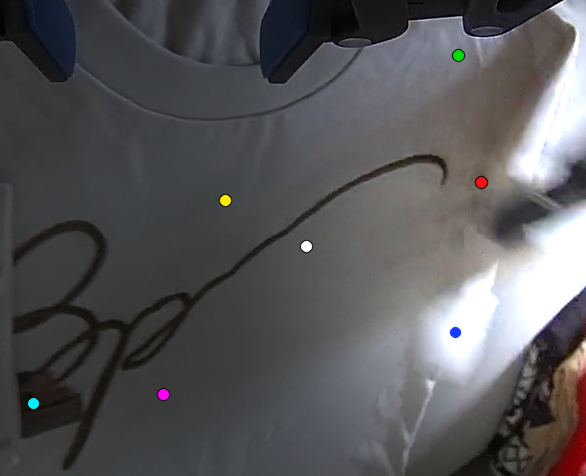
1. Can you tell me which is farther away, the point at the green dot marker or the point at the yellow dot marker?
the point at the green dot marker
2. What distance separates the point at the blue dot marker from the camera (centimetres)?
~47.0 cm
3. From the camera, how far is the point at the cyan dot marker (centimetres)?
~25.0 cm
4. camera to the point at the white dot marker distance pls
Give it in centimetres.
~29.6 cm
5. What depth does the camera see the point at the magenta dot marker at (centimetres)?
~29.9 cm
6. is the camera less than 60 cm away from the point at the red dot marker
yes
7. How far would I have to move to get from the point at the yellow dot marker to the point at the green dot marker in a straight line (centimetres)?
~13.7 cm
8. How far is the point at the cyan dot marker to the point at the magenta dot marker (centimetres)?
~7.0 cm
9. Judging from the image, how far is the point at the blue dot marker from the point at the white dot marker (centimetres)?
~22.4 cm
